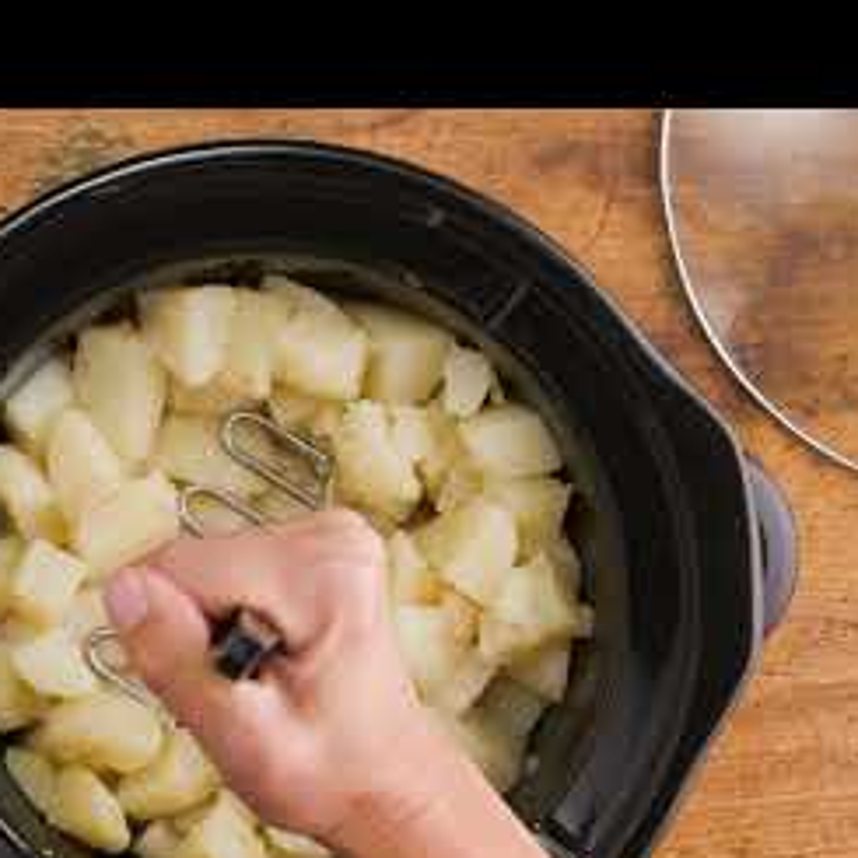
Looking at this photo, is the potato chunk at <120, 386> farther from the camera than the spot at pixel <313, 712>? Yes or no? yes
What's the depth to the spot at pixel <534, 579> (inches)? 37.4 inches
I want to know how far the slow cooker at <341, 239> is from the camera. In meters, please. 0.932 meters
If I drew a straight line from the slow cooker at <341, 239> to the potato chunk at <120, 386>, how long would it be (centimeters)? 9.8 centimeters
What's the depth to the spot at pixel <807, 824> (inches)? 40.8 inches
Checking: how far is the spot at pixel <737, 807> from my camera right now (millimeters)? 1032 millimeters
